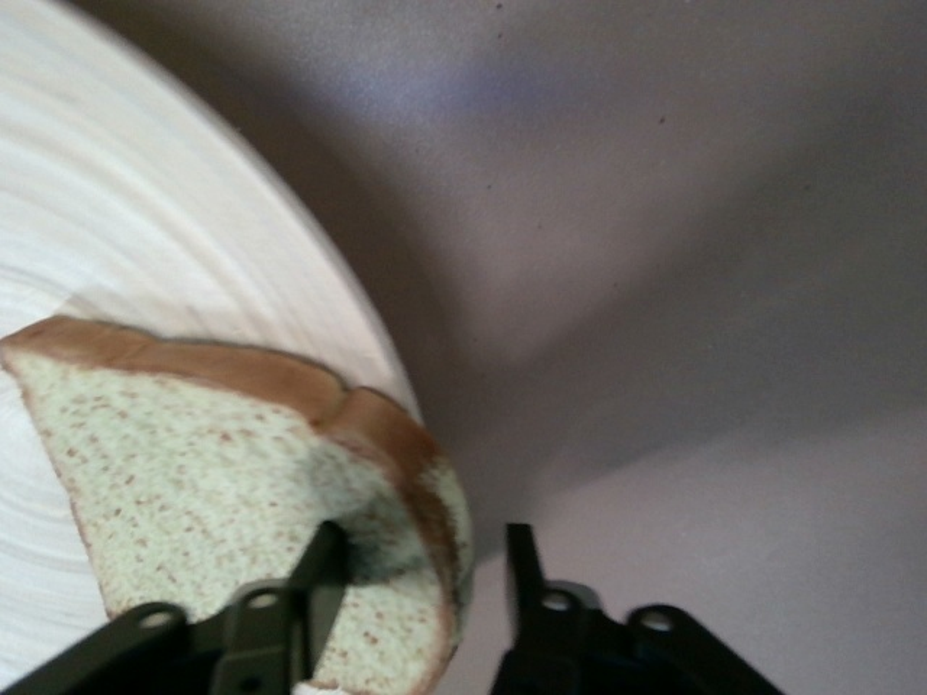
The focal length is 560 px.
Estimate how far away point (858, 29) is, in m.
0.128
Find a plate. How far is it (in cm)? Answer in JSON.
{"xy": [147, 220], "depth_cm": 14.1}
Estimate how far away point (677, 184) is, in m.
0.146
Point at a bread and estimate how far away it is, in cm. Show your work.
Pixel: (204, 456)
Edge pixels: (36, 426), (470, 581)
Apparent size = √((470 − 36)² + (581 − 426)²) = 461 px
Actual size ≈ 13.3 cm
Depth = focal length × actual size ÷ apparent size = 560 × 13.3 ÷ 461 = 16.2 cm
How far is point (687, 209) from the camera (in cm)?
14.8
